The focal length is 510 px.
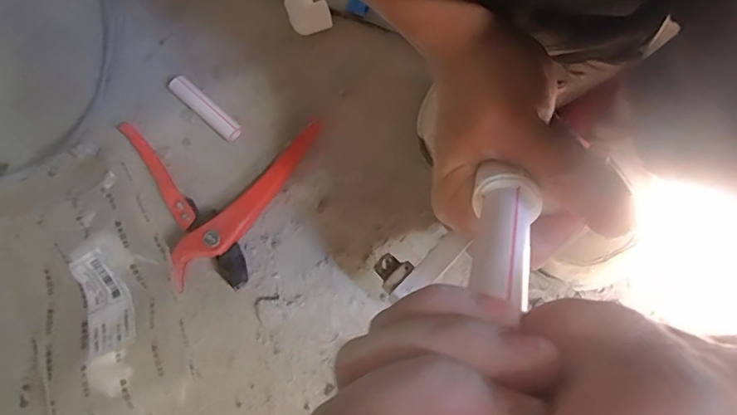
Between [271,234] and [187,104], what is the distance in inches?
6.46

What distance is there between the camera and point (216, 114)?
0.520 m

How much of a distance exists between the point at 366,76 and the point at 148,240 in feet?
0.906

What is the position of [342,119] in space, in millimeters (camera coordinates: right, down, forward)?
(-28, -92, 541)

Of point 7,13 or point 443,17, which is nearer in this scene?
point 443,17

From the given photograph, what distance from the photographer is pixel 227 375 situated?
0.479m

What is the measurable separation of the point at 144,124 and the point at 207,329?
0.736 ft

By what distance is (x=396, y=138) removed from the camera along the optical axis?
54.6cm

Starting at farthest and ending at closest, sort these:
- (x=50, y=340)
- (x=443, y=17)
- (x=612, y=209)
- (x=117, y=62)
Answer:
(x=117, y=62), (x=50, y=340), (x=443, y=17), (x=612, y=209)

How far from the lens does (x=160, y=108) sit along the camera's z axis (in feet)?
1.780

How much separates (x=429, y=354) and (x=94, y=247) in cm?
43.5

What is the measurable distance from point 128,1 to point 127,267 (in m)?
0.306

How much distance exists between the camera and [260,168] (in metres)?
0.531

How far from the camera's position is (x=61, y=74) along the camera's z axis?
550 millimetres

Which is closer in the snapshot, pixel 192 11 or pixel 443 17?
pixel 443 17

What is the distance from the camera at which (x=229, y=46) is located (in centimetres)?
56.4

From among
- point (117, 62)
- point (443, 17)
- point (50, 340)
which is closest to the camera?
point (443, 17)

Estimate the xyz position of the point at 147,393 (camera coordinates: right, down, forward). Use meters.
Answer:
(-0.198, 0.167, 0.461)

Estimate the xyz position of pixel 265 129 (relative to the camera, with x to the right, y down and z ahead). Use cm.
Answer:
(-10.7, -8.1, 53.5)

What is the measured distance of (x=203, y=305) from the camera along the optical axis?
1.625 feet

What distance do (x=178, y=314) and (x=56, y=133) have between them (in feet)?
0.769

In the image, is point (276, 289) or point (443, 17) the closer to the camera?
point (443, 17)

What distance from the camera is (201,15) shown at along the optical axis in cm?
57.8
